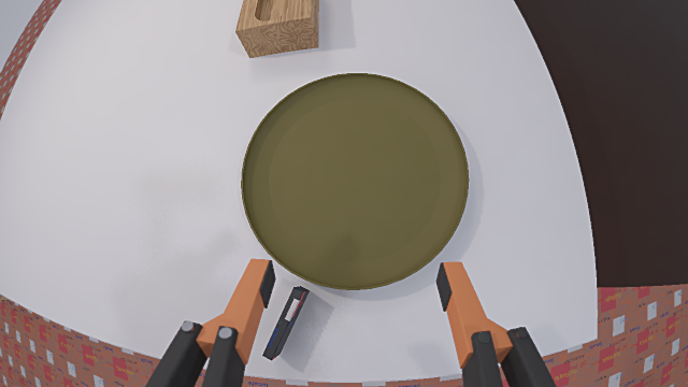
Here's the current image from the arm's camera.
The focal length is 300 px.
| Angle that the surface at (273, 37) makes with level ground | 90 degrees |
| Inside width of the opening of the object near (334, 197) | 165 mm |
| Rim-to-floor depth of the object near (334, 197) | 11 mm |
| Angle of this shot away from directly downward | 16 degrees |
